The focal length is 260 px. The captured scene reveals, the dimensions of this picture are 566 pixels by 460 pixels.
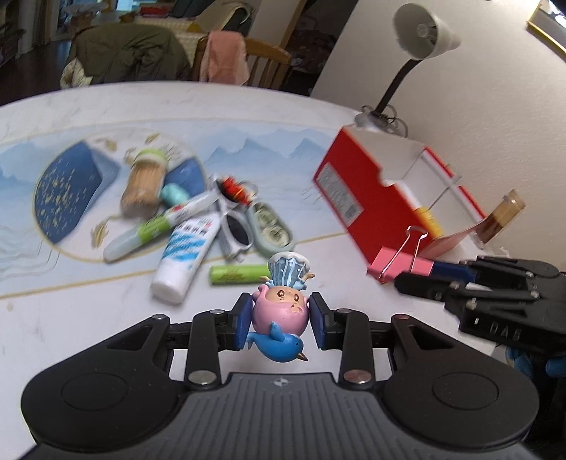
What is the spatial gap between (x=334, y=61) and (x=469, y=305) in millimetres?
1307

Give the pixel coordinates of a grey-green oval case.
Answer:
[270,230]

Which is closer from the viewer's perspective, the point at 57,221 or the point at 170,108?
the point at 57,221

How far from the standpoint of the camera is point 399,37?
1.479ft

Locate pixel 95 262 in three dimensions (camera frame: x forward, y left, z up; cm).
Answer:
(22.5, 19.1, -2.7)

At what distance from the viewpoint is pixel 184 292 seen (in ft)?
0.740

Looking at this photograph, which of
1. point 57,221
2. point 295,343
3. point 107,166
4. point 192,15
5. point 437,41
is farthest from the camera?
point 192,15

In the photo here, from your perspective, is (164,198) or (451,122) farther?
(451,122)

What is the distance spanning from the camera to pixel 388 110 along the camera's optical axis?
905mm

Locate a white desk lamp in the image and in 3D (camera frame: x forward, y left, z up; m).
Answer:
[420,28], at (0.401, -0.322, 0.477)

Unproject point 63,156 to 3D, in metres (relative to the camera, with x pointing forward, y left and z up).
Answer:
(0.281, 0.322, 0.118)

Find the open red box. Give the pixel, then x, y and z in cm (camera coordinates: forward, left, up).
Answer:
(382, 197), at (32.6, -13.3, 5.0)

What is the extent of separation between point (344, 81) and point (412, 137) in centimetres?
44.8

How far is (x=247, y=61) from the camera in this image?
106.5cm

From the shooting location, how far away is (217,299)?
256mm

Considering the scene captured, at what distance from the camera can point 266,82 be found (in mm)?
1154

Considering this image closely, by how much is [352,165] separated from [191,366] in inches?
13.70

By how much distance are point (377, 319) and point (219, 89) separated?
0.580 meters

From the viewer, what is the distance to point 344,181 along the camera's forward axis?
37.8 cm

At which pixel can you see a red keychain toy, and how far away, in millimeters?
(233, 186), 328 millimeters

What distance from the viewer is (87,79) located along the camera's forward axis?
76.9 cm
